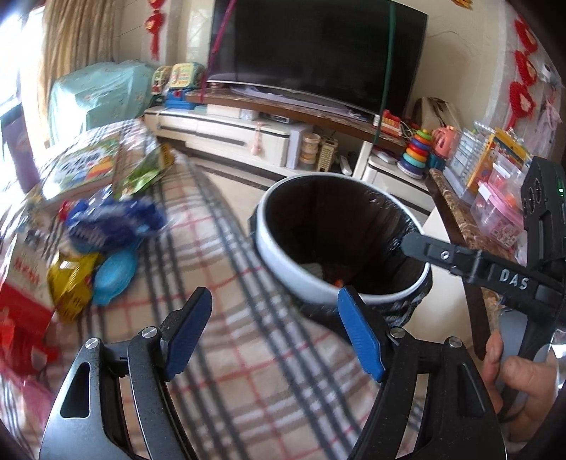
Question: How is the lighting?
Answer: The room is lit by bright daylight coming from the left.

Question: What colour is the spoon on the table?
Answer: Blue

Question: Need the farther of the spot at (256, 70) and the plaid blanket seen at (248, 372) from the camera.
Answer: spot at (256, 70)

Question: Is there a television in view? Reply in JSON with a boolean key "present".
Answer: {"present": true}

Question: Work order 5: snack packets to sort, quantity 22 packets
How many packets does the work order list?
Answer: 22 packets

